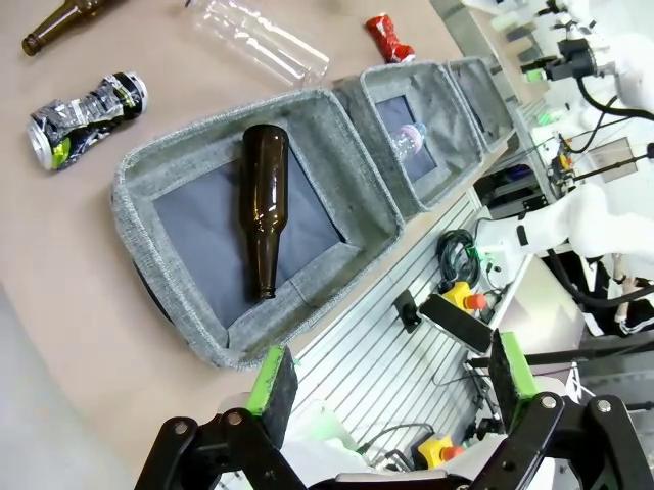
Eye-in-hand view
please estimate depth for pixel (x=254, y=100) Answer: Looks like 18.4 inches.
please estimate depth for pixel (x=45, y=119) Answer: Looks like 9.9 inches.
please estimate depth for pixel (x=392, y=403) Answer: Looks like 27.7 inches.
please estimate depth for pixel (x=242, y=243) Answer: Looks like 16.2 inches.
